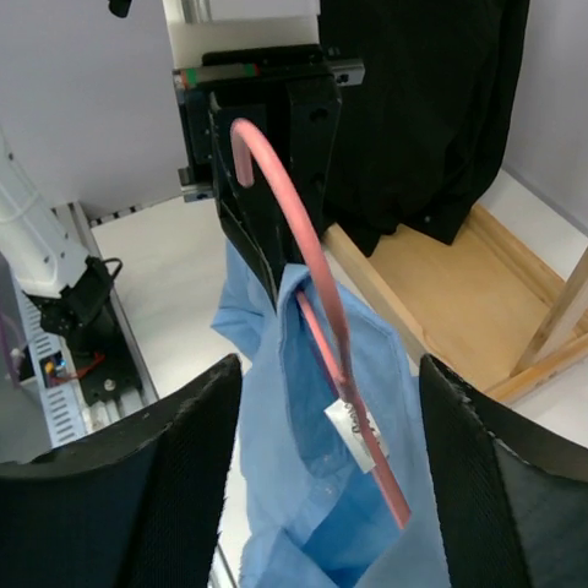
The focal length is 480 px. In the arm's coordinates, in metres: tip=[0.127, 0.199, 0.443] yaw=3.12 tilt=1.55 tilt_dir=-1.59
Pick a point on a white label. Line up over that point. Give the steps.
White label: at (357, 435)
Going straight down, the gripper lands at: (326, 583)
Offset right in the image ~ 0.012 m
Offset up in the image ~ 0.003 m
Image right, in the arm's axes = (cos(yaw), sin(yaw)) = (cos(3.12), sin(3.12)) = (-1.000, 0.022)
Image up, in the arm's axes = (-sin(yaw), cos(yaw)) = (-0.022, -1.000)
Move = offset right * image right + offset up * image up = 0.012 * (-1.000, 0.022) + 0.003 * (-0.022, -1.000) = (-0.012, -0.003) m
Goal = tip + move = (0.127, 0.199) + (-0.012, -0.003) = (0.115, 0.196) m
Length of the move = sqrt((-0.012)**2 + (-0.003)**2) = 0.012 m
Lined up before moving (within 0.02 m)? 0.012 < 0.02, so yes
